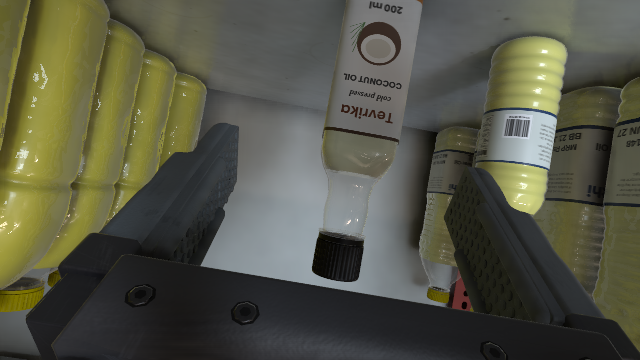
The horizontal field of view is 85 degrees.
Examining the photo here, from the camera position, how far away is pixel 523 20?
0.226 metres

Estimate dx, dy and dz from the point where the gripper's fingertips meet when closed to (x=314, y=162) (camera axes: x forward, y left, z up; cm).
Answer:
(43.6, 2.1, 2.7)

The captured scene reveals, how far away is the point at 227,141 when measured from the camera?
0.431 feet

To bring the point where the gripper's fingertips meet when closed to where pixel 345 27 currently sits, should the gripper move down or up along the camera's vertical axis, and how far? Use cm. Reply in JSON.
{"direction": "up", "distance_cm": 8.4}

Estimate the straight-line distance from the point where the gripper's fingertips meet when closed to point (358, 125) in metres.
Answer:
0.053

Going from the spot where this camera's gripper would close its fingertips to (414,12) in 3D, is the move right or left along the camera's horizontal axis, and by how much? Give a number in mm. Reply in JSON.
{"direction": "right", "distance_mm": 42}

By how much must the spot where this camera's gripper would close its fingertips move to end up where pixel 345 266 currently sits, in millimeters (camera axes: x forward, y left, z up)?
(49, -3, -52)

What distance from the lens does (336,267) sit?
202 mm

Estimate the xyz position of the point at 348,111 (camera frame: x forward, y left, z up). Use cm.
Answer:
(19.7, -1.6, 3.8)

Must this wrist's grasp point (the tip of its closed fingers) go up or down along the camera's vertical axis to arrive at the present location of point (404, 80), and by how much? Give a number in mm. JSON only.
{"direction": "up", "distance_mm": 54}

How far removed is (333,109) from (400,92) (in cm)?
3.9

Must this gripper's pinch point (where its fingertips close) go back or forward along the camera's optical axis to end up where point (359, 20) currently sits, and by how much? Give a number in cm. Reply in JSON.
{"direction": "forward", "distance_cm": 4.5}

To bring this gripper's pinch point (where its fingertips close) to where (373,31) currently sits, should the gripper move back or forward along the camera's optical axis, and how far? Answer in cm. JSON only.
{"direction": "forward", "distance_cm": 4.5}

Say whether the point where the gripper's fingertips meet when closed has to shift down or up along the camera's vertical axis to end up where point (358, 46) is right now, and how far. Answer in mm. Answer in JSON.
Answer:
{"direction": "up", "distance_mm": 72}

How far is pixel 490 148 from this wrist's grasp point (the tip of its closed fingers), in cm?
14.3

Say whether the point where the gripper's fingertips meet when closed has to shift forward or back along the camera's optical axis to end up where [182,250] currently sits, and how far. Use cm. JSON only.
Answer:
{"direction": "back", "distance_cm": 5.3}

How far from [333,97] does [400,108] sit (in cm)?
3.8

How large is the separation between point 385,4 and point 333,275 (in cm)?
15.7

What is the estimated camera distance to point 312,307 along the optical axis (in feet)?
0.205

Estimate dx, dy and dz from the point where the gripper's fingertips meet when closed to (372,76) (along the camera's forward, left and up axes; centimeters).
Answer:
(4.4, -1.8, 5.5)
